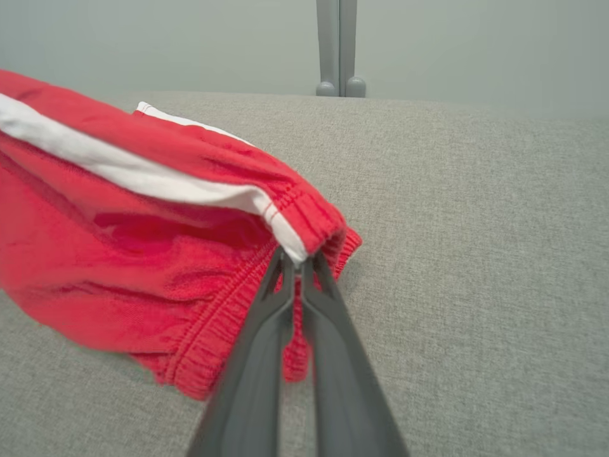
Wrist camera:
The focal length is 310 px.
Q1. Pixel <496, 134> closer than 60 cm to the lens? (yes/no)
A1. Yes.

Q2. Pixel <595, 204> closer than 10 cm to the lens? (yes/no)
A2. No.

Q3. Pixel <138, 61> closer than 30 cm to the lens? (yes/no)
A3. No.

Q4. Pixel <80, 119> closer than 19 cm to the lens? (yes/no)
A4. Yes.

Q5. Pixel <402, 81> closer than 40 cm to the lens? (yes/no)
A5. No.

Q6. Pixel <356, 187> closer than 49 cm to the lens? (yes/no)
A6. Yes.

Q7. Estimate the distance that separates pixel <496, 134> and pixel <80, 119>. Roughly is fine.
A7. 29 cm.

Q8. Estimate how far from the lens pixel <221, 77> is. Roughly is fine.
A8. 66 cm.

